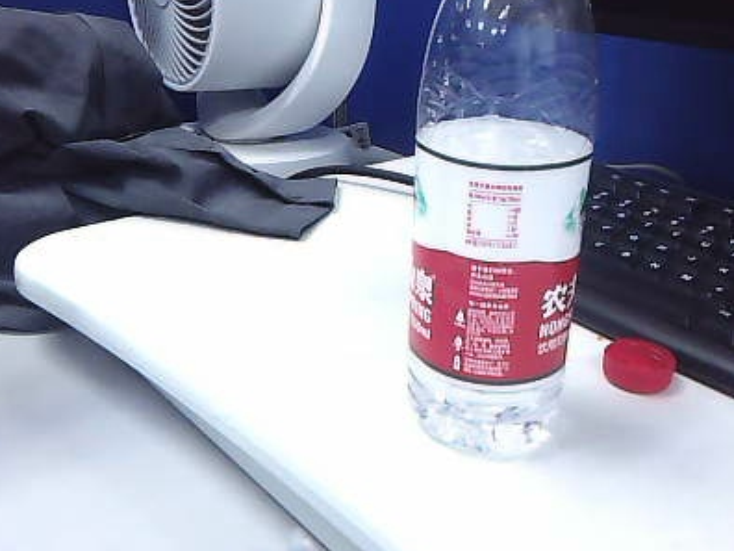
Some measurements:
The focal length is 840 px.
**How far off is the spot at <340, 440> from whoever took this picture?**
35.9 cm

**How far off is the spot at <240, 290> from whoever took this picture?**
48.7 cm

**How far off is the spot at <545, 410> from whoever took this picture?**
34.8 cm

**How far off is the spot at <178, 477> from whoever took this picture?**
41.1 cm

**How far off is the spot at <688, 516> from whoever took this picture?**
32.2 cm

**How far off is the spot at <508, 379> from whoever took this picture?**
33.3 cm

